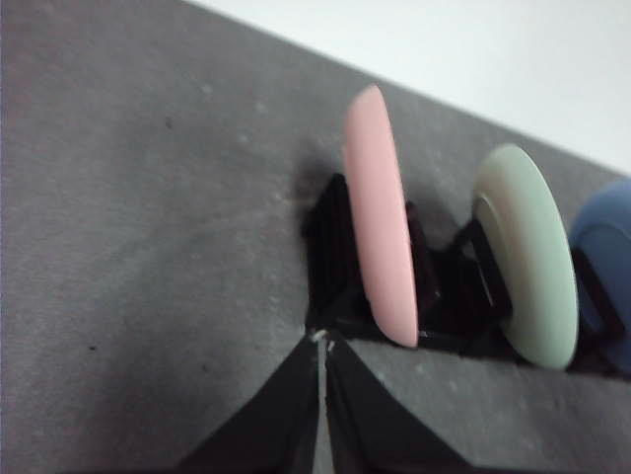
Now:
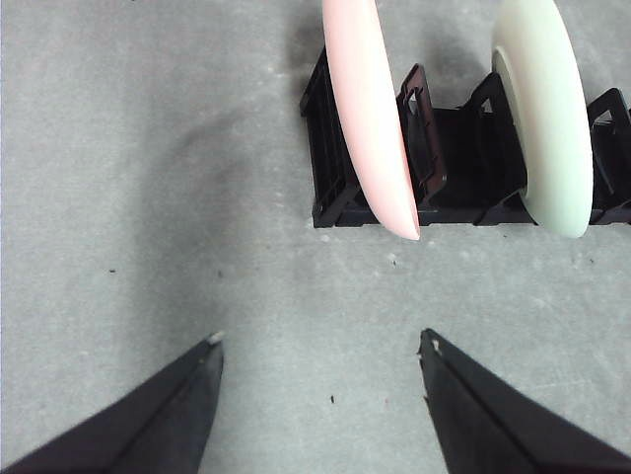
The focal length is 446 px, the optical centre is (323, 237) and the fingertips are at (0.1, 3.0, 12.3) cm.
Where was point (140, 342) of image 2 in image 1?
[104, 430]
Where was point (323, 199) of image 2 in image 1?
[319, 306]
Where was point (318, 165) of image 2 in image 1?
[316, 277]
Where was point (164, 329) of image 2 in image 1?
[133, 419]
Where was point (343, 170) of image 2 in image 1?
[345, 271]
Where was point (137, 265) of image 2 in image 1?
[120, 346]
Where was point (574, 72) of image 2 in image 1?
[557, 217]
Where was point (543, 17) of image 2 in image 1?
[526, 172]
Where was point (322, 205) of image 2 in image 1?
[318, 310]
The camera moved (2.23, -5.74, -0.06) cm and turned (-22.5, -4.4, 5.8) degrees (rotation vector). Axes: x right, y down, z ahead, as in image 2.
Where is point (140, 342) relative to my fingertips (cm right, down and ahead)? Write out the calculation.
Match in image 1: (104, 430)
Lens distortion: small
Corrected for the turn = (104, 430) rotated by (22.5, 4.4, -5.8) degrees = (172, 258)
Shift in y = 258 - 342 = -84 px
Pixels from centre = 258 - 237 = 21 px
Depth = (focal length * move down - pixels from centre * move ahead) / shift = (446 * (-5.74) - 21 * (-0.06)) / (-84) = (-2560.04 - (-1.26)) / (-84) = -2558.78 / (-84) = 30.5 cm
Right of the camera = (x - centre x) * depth / focal length = (140 - 323) * 30.5 / 446 = -12.5 cm
Down from the camera = (y - centre y) * depth / focal length = (342 - 237) * 30.5 / 446 = 7.2 cm
Offset = (right, down, depth) - fingertips = (-12.5, 7.2, 30.5) - (0.1, 3.0, 12.3) = (-12.6, 4.2, 18.2) cm
Is that point where the fingertips would close? no
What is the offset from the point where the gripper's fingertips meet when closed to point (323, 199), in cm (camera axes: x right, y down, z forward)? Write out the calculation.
Match in image 1: (319, 306)
Lens distortion: small
Corrected for the turn = (319, 306) rotated by (22.5, 4.4, -5.8) degrees = (352, 127)
Shift in y = 127 - 199 = -72 px
Pixels from centre = 127 - 237 = -110 px
Depth = (focal length * move down - pixels from centre * move ahead) / shift = (446 * (-5.74) - (-110) * (-0.06)) / (-72) = (-2560.04 - 6.6) / (-72) = -2566.64 / (-72) = 35.6 cm
Right of the camera = (x - centre x) * depth / focal length = (323 - 323) * 35.6 / 446 = 0.0 cm
Down from the camera = (y - centre y) * depth / focal length = (199 - 237) * 35.6 / 446 = -3.0 cm
Offset = (right, down, depth) - fingertips = (0.0, -3.0, 35.6) - (0.1, 3.0, 12.3) = (-0.1, -6.0, 23.3) cm
Is that point where the fingertips would close? no
